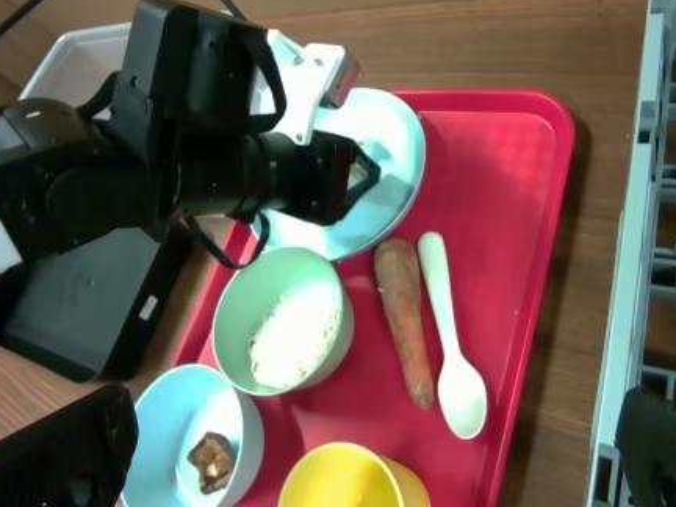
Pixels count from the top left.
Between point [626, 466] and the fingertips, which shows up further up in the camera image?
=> In the camera image, the fingertips appear further up.
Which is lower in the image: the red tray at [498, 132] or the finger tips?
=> In the image, the finger tips appear lower than the red tray at [498, 132].
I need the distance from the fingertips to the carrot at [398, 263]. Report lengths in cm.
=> The gap is 29.2 cm.
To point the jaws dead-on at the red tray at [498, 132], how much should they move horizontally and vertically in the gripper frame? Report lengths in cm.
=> The in-plane displacement from the gripper axis to the red tray at [498, 132] amounts to 10.2 cm right and 3.8 cm down.
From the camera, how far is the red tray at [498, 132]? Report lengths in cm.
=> 43.6 cm or so.
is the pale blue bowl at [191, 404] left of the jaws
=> Yes
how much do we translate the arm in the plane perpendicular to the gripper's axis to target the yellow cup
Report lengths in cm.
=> The move is 2.2 cm left and 19.8 cm down.
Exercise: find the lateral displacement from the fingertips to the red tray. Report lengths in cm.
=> From here, 10.2 cm right.
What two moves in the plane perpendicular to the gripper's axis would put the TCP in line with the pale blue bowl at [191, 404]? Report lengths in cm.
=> In gripper coordinates, pointing the fingers straight at the pale blue bowl at [191, 404] calls for a shift of 15.6 cm left and 24.1 cm down.
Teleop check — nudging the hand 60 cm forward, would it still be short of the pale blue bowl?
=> No
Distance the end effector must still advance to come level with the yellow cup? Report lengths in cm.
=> Roughly 14.6 cm.
